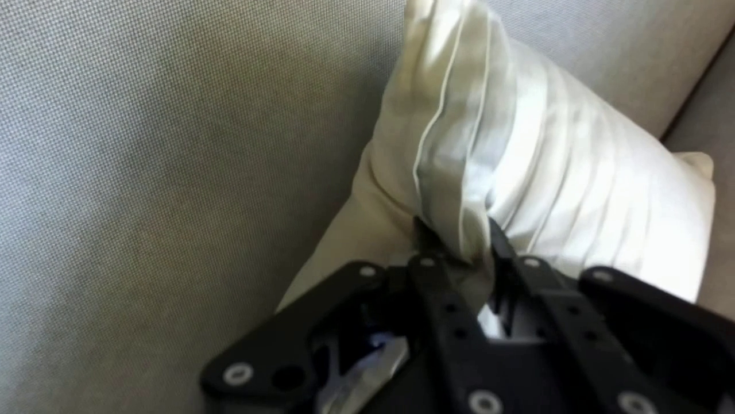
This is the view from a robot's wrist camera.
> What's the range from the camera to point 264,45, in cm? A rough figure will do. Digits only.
20
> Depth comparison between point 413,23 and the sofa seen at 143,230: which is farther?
sofa seen at 143,230
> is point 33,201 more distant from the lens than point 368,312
Yes
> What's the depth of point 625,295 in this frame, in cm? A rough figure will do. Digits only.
11
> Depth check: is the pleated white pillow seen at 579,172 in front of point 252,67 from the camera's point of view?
Yes
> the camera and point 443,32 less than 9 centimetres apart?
No
